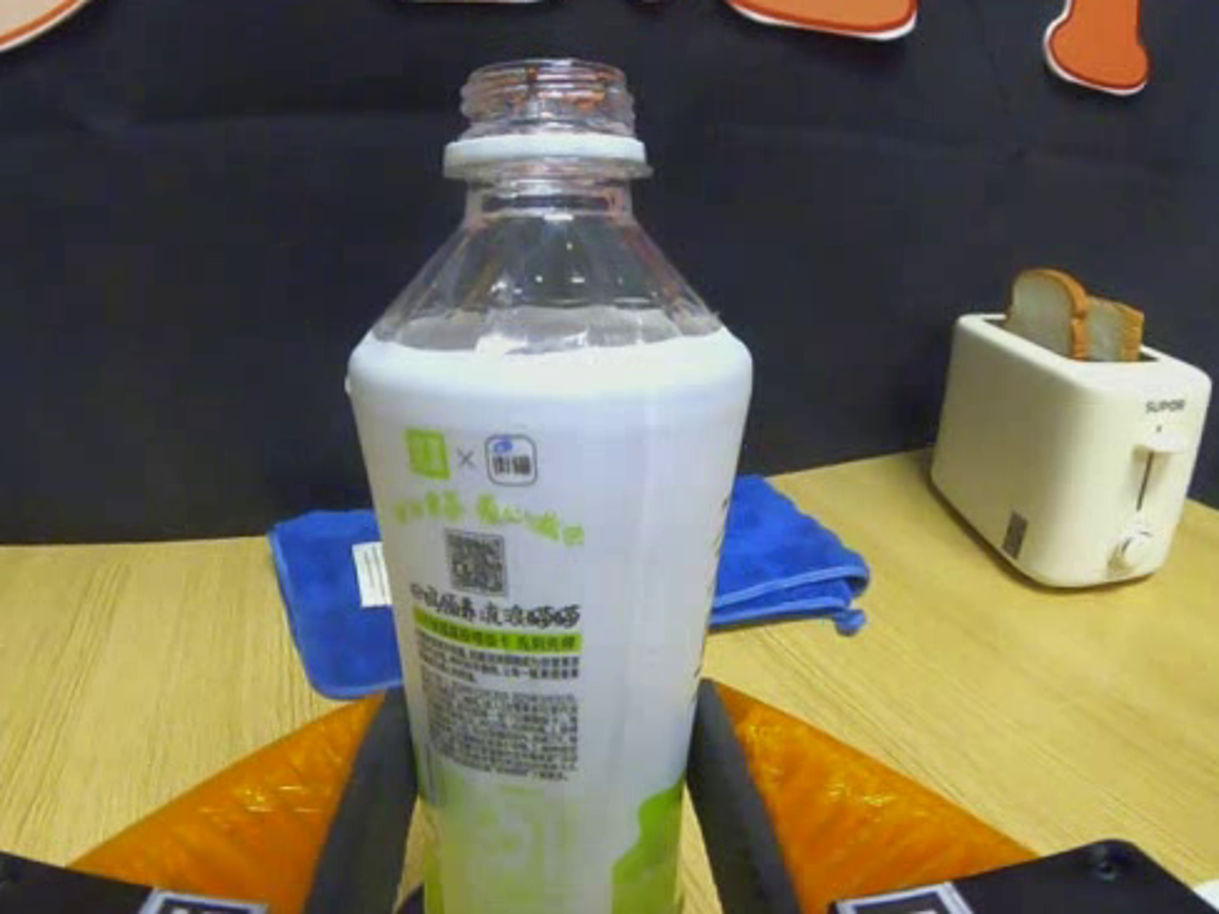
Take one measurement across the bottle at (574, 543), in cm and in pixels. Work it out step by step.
Actual size: about 5.0 cm
Endpoints: (378, 517), (720, 563)
Size in pixels = sqrt((720 - 378)^2 + (563 - 517)^2) = 345 px
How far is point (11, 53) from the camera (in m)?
0.378
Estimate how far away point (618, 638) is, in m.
0.105
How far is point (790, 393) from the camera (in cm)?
56.0
